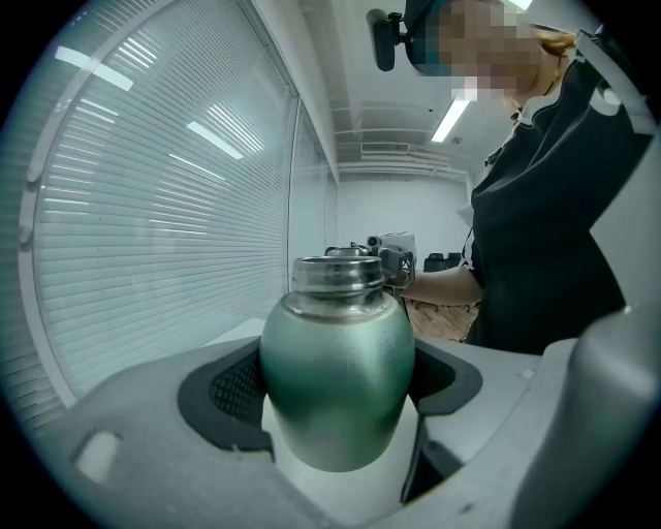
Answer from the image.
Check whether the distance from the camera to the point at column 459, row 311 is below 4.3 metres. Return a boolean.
true

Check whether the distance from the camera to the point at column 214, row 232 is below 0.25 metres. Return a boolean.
false

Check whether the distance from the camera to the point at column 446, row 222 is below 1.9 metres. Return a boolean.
false

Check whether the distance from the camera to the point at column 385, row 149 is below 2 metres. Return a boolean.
false

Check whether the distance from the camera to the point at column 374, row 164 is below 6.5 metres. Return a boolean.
true

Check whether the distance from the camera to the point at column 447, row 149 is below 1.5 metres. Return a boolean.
false

